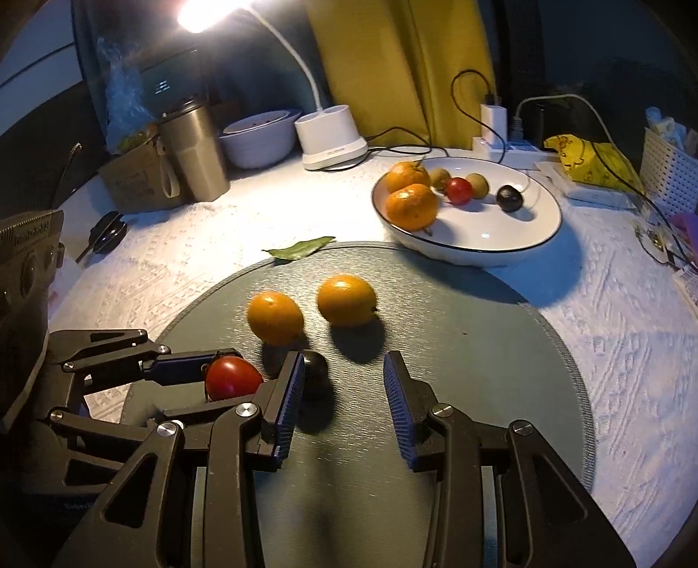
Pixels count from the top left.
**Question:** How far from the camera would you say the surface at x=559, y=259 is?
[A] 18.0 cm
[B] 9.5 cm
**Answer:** A

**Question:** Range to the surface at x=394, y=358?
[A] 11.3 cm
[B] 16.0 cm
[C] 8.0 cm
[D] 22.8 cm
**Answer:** A

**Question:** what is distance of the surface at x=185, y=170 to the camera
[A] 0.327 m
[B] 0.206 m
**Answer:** A

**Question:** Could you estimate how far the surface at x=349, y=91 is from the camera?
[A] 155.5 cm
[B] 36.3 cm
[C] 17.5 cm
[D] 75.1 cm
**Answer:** B

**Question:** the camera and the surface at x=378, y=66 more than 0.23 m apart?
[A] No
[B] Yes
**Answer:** B

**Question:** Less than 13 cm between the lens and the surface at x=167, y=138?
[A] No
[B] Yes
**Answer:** A

